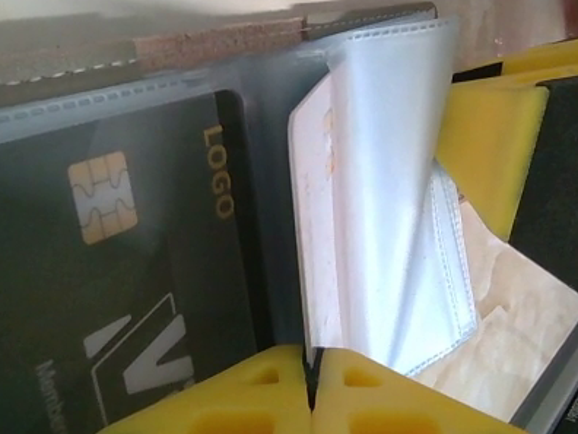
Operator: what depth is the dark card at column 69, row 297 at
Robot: about 0.080 metres
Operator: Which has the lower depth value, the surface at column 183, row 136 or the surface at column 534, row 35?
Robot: the surface at column 183, row 136
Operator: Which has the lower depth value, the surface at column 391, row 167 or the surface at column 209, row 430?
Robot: the surface at column 209, row 430
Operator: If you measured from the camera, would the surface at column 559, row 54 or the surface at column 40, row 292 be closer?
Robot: the surface at column 40, row 292
